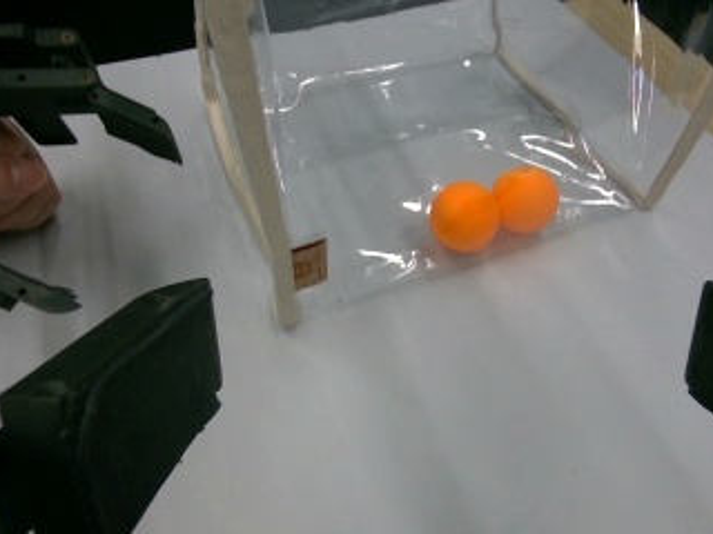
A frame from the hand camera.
Is the gripper opening of 2 centimetres too narrow to fit around the orange ball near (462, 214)? -> yes
The small tag stays put; if you carried the orange ball there, would you move it right or left across the image? -> left
